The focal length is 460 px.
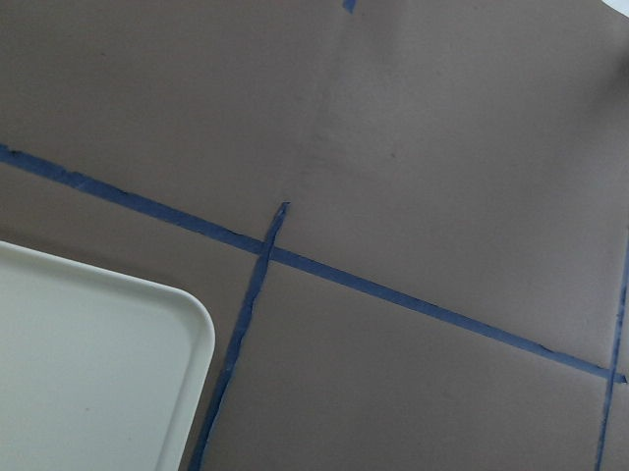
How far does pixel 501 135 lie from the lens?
0.44m

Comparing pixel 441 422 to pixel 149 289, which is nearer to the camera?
pixel 149 289

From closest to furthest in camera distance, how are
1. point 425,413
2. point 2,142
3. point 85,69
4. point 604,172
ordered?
point 2,142 → point 85,69 → point 425,413 → point 604,172

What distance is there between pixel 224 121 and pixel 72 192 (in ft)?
0.36

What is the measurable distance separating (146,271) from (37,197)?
7.6cm

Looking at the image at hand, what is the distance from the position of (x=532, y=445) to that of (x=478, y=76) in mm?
354

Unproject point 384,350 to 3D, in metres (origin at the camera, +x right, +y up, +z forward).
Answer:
(0.056, -0.090, 0.365)

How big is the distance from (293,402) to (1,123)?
0.26 meters

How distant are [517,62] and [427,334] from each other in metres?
0.29

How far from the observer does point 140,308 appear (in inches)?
11.27

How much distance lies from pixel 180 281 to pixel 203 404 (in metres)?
0.08

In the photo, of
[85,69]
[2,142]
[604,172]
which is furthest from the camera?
[604,172]

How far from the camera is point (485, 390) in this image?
40.7 cm

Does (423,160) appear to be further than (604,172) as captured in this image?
No

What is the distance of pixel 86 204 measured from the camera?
11.03 inches

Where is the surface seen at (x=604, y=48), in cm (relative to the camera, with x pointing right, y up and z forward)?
(33.8, 22.1, 52.9)

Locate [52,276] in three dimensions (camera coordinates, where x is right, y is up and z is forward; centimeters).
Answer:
(-15.3, -2.2, 26.6)

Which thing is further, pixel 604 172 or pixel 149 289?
pixel 604 172

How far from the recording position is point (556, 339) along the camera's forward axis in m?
0.45

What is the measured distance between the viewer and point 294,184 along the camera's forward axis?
13.47 inches

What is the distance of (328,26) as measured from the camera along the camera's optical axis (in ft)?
1.20

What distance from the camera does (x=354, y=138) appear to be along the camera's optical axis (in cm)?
36.9

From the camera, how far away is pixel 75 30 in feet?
0.93
